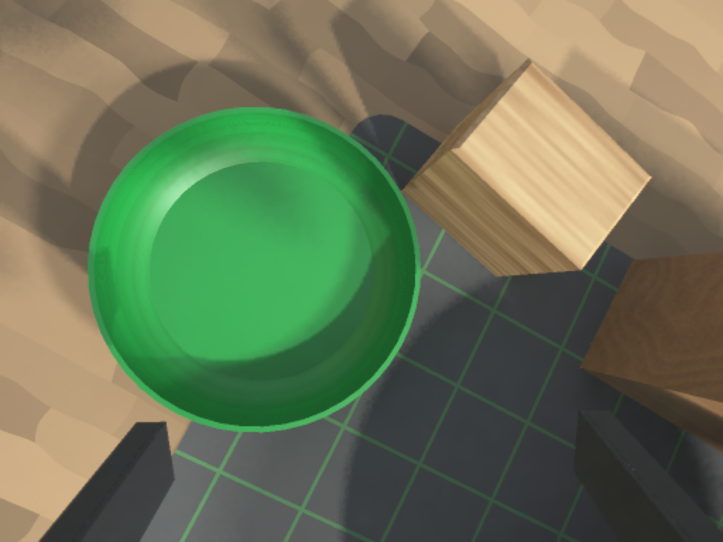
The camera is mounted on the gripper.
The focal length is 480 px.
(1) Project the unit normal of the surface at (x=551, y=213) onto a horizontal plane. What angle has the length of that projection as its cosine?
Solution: 90°
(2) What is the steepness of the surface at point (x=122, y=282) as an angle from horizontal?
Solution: 54°
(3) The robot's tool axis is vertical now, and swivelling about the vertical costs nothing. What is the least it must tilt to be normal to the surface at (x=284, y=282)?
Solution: 0°
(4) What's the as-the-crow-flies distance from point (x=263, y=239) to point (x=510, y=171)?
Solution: 8.0 centimeters
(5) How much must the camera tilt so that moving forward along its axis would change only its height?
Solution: 10°
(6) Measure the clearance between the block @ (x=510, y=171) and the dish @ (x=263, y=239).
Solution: 0.7 centimeters
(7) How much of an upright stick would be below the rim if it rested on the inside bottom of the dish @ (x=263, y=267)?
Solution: 1.8 centimeters
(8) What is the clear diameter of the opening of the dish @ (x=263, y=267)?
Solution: 9.2 centimeters
